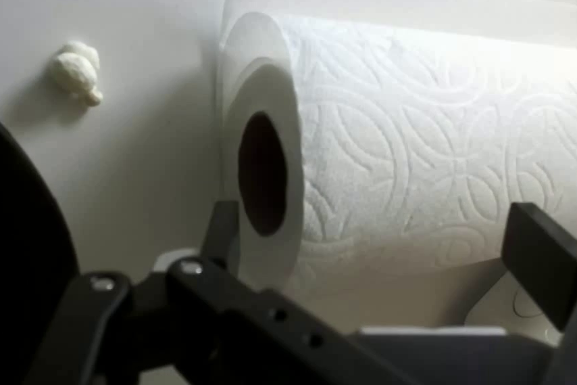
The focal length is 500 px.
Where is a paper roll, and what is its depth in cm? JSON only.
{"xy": [400, 129], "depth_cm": 17.0}
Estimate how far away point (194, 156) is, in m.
0.216
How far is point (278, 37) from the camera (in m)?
0.167
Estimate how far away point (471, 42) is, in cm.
20.9
